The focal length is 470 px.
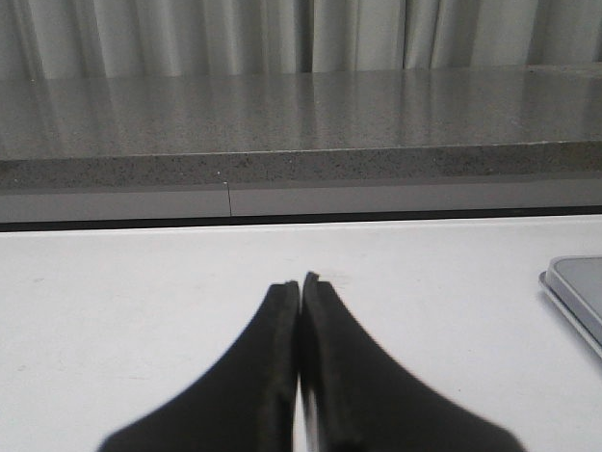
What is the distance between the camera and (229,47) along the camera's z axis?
1095 millimetres

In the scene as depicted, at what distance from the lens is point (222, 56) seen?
3.680 feet

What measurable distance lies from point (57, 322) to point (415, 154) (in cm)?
40.8

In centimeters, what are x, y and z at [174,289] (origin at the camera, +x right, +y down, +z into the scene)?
(-12.4, 6.2, 47.0)

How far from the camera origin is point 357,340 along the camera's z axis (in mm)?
90

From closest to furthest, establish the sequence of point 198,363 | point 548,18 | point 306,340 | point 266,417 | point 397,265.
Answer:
1. point 266,417
2. point 306,340
3. point 198,363
4. point 397,265
5. point 548,18

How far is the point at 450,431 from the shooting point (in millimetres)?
62

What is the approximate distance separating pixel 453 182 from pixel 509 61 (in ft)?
2.38

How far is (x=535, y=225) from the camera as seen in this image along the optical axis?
56.8 centimetres

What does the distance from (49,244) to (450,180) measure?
48.3 cm

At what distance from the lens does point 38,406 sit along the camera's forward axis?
0.34 meters

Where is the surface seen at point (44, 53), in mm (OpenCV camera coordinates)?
(-601, -405, 1098)

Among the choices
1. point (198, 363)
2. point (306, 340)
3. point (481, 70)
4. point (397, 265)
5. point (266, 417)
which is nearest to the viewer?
point (266, 417)

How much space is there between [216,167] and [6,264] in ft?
0.83

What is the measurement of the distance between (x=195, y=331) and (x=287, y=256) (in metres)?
0.14

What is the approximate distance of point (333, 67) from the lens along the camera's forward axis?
1131 millimetres

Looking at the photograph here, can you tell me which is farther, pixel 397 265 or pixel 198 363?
pixel 397 265

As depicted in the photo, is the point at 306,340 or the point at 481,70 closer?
the point at 306,340

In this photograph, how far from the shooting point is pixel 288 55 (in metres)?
1.10

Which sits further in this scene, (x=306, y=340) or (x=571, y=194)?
(x=571, y=194)

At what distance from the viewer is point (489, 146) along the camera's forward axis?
0.54m

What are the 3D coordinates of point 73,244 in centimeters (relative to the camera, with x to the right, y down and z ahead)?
(-26.8, 2.1, 56.2)

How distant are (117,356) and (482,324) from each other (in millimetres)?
302
